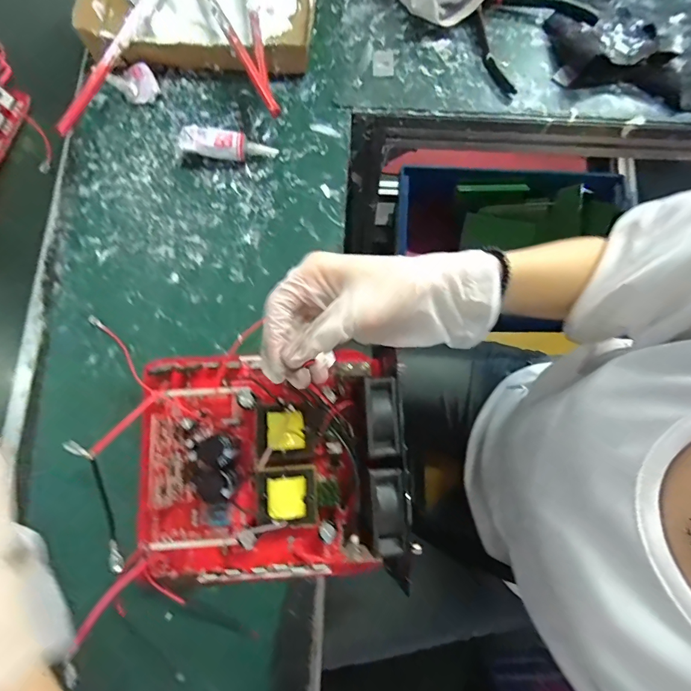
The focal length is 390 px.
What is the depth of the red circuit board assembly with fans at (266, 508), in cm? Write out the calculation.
Opposite edges: (77, 641), (393, 361)
Physical size ~ 33.5 cm
Size in pixels = sqrt((393 - 77)**2 + (641 - 361)**2) = 422 px
Depth = focal length * physical size / size in pixels = 390 * 33.5 / 422 = 31.0 cm
